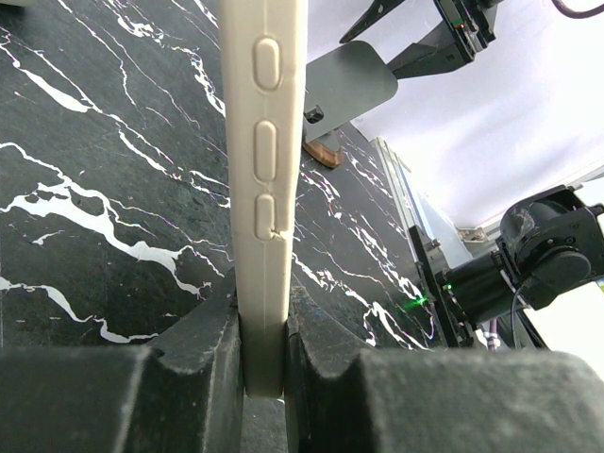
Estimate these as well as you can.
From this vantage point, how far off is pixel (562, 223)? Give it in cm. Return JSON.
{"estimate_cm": 36.5}
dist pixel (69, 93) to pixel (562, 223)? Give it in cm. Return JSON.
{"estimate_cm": 38.2}
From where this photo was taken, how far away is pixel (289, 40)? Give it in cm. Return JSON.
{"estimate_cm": 6.2}
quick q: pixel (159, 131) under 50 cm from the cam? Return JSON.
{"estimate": true}
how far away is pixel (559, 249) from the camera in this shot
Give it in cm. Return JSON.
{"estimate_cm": 36.9}
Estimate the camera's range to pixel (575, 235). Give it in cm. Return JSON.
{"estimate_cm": 36.6}
